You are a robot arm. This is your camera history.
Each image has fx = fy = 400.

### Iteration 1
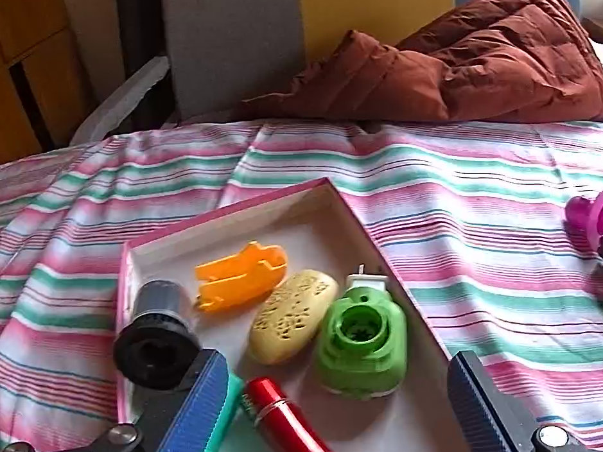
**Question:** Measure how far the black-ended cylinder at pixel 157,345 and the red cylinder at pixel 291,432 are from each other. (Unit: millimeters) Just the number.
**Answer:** 98


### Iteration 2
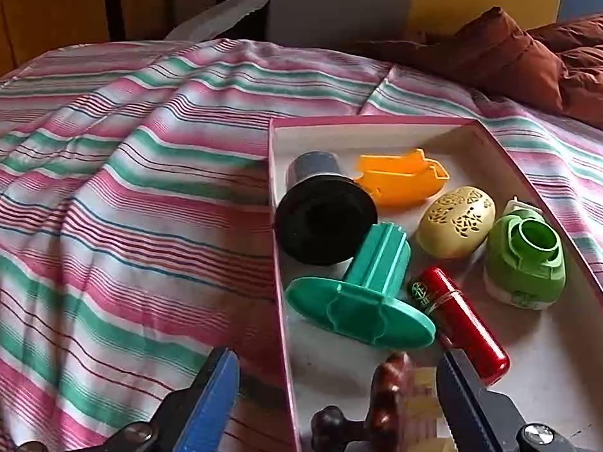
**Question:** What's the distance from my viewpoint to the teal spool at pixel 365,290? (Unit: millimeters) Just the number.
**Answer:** 184

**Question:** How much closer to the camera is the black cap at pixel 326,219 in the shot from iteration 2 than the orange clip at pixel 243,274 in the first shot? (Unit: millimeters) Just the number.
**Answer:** 46


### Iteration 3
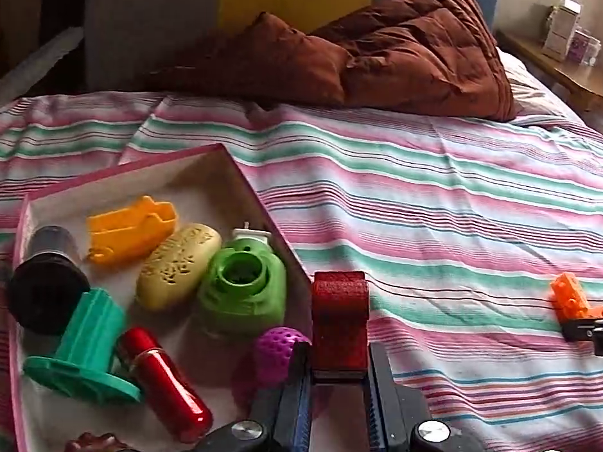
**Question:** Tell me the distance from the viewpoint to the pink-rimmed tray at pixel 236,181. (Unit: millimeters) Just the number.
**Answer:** 314

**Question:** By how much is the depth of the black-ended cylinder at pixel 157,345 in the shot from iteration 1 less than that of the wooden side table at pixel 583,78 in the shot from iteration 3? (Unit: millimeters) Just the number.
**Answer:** 741

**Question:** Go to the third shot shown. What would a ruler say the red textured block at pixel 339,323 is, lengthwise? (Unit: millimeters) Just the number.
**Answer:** 34

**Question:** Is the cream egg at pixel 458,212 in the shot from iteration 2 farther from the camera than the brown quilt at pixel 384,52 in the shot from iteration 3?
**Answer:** Nope

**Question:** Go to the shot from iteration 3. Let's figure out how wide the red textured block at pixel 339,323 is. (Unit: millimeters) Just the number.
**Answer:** 16

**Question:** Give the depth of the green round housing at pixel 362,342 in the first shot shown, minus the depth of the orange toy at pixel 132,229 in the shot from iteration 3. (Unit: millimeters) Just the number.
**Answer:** -47

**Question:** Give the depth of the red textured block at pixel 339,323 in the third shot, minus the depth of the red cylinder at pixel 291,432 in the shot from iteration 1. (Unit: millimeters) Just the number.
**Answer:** -78

